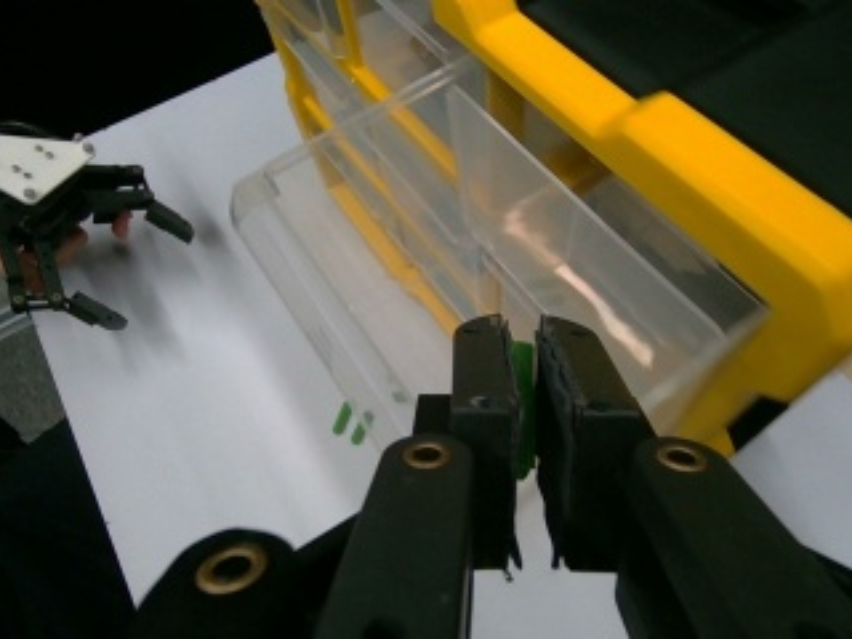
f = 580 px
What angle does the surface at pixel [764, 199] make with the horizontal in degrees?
5

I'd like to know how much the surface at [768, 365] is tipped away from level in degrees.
90

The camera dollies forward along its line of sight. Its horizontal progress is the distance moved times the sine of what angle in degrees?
30

